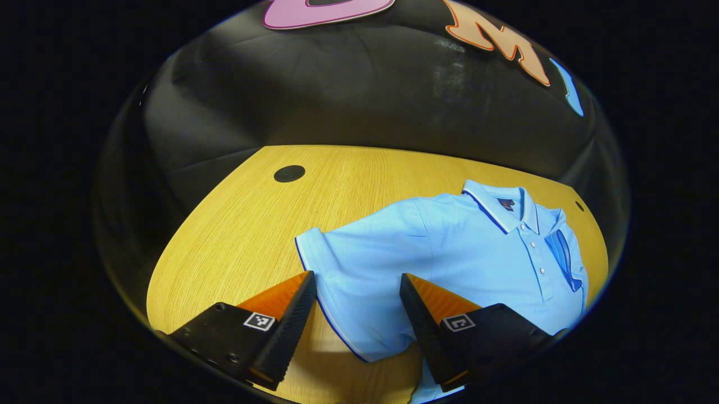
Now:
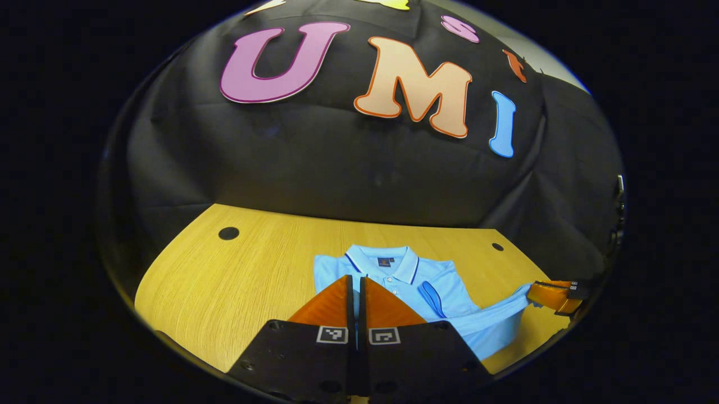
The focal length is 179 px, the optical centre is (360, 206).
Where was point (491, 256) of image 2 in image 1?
[578, 214]
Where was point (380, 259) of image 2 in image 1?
[500, 200]
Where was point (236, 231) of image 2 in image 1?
[300, 169]
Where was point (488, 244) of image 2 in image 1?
[573, 201]
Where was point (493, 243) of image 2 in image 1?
[576, 202]
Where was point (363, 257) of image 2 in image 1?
[486, 195]
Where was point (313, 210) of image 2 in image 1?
[405, 142]
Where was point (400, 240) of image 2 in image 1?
[507, 182]
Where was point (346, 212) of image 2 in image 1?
[446, 146]
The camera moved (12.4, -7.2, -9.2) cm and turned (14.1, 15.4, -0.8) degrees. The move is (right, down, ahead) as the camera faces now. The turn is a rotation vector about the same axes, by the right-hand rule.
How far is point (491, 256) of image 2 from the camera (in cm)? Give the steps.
Match in image 1: (578, 214)
Lens distortion: too large to triangulate
Estimated depth ≈ 41.2 cm
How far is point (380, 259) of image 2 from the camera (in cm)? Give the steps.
Match in image 1: (500, 200)
Lens distortion: too large to triangulate
Estimated depth ≈ 38.8 cm
